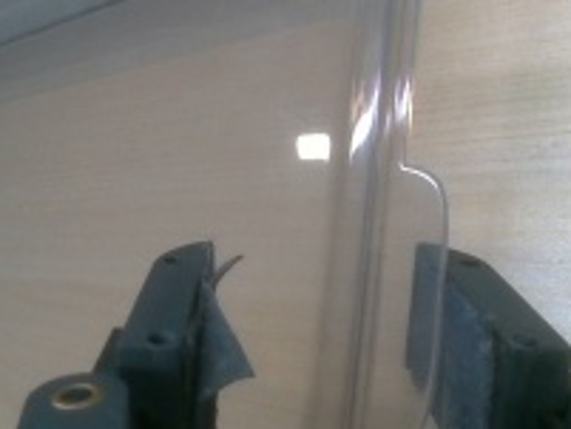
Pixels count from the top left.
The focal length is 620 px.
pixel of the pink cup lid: not in view
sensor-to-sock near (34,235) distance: can't see any sock
